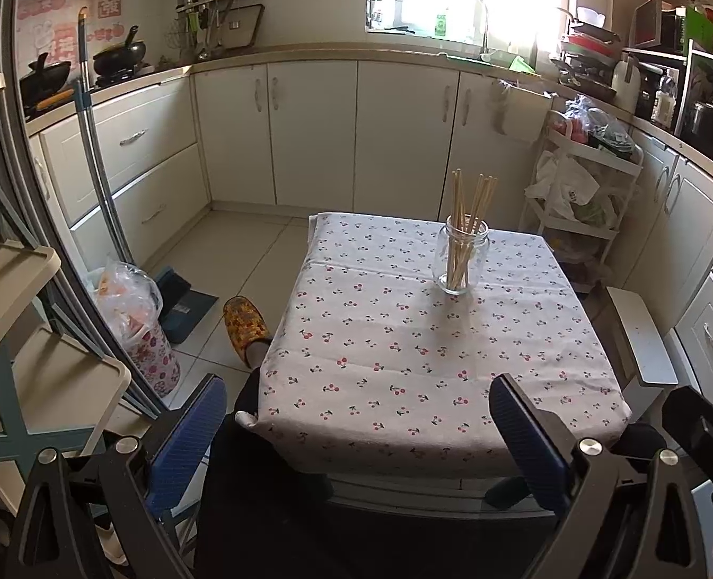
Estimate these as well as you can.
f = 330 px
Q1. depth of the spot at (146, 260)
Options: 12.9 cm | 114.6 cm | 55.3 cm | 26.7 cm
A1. 114.6 cm

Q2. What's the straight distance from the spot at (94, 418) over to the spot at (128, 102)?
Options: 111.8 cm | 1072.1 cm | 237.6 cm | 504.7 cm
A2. 111.8 cm

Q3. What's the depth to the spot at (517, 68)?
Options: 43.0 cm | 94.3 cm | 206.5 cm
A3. 94.3 cm

